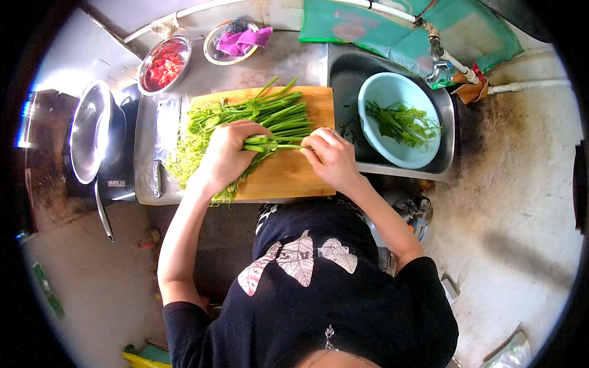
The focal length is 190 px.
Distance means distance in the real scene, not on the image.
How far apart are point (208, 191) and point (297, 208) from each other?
27.3 cm

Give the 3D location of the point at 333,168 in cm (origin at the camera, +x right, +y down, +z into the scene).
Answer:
(5.3, -3.1, 30.8)

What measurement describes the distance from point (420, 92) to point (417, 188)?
0.413 metres

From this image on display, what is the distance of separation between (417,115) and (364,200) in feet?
1.690

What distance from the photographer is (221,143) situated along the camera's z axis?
21.8 cm

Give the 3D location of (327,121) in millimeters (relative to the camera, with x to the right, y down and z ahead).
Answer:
(62, -162, 442)

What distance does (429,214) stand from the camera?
794mm

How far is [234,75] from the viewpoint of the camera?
426 millimetres

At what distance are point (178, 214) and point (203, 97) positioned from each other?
340mm

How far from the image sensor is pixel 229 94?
42.0cm

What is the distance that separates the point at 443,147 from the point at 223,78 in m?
0.788

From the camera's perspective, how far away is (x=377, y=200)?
1.101ft

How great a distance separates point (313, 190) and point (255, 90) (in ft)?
0.984

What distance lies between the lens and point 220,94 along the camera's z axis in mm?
416

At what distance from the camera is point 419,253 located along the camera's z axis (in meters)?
0.315

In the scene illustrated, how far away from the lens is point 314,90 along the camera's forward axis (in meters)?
0.434

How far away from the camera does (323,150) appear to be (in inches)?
12.00

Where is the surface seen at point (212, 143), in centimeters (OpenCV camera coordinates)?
(-12.0, -5.8, 22.7)
